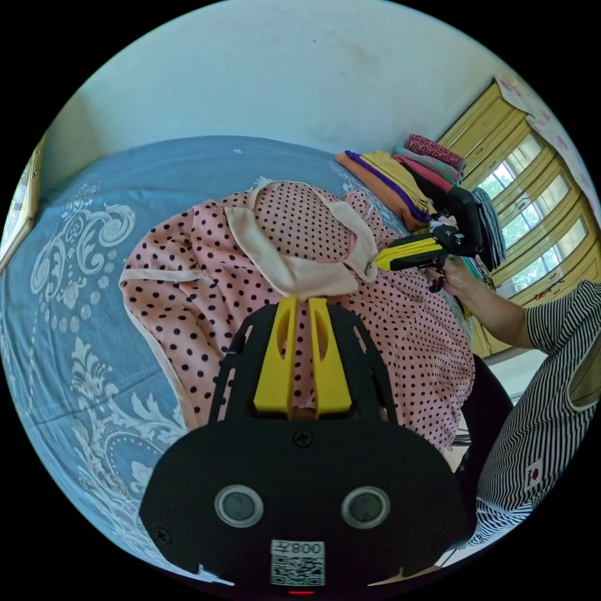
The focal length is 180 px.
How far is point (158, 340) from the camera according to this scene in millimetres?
188

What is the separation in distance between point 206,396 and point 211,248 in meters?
0.225

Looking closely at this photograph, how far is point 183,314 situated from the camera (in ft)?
0.698

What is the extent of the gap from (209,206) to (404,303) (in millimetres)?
524

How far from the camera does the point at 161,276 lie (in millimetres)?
211

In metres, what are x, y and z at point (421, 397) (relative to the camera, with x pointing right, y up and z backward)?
(0.284, -0.222, -0.333)

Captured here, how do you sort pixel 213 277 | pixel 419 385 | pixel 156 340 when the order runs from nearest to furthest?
pixel 156 340, pixel 213 277, pixel 419 385

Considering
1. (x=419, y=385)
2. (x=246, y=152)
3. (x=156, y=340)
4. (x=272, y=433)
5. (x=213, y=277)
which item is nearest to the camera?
(x=272, y=433)

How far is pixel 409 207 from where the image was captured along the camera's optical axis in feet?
2.299

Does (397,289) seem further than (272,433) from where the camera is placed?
Yes

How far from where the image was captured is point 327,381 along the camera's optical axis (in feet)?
0.234

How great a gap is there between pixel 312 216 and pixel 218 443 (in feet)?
1.585

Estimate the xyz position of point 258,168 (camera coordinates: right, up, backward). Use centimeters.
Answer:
(-14.5, 43.6, -45.0)

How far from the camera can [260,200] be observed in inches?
14.68

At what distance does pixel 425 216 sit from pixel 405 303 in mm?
632

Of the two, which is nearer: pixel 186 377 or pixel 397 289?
pixel 186 377

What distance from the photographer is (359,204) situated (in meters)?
0.553

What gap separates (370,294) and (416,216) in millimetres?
664

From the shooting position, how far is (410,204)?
0.690 m

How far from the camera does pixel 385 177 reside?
69.3 centimetres

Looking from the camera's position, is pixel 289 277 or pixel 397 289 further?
pixel 397 289

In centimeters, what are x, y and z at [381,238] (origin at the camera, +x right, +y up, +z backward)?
(26.1, 22.3, -53.0)

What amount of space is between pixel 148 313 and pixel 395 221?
3.190ft
